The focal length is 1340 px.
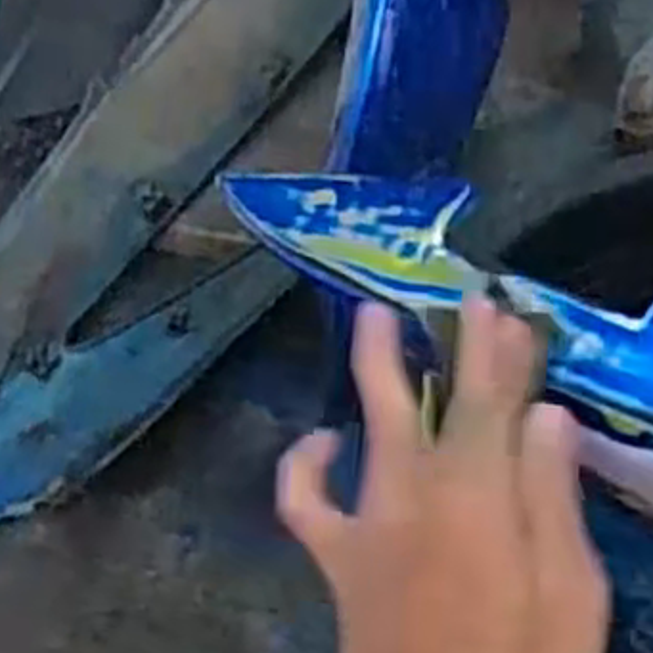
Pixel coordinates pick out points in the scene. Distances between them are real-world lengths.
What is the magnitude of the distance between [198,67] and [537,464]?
548mm

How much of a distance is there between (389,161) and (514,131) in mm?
220

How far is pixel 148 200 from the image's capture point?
0.907m

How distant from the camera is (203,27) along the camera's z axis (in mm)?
928

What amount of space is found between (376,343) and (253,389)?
359mm

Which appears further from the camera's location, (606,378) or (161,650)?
(161,650)

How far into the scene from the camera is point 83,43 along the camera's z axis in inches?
39.21

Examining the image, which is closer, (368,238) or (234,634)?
(368,238)

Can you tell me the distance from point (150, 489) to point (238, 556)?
6.7 cm

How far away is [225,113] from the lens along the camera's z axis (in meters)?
0.932

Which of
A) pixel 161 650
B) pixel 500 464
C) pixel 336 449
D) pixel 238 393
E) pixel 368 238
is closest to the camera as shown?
pixel 500 464

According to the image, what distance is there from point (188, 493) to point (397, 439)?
1.158 ft

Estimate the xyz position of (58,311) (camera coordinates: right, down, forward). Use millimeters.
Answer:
(-175, -10, 873)

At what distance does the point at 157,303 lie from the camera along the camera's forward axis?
2.952 ft

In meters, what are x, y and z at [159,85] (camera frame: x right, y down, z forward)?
(-0.116, -0.167, 0.916)

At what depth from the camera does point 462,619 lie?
0.423 metres

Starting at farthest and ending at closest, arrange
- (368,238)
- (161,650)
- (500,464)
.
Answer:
1. (161,650)
2. (368,238)
3. (500,464)

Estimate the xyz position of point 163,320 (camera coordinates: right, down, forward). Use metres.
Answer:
(-0.109, -0.004, 0.898)

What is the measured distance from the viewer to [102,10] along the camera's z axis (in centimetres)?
99.8

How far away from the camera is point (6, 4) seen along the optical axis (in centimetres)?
101.5

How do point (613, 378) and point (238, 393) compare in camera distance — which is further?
point (238, 393)

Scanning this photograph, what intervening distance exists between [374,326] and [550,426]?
3.19 inches

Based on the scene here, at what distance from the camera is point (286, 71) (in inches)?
37.73
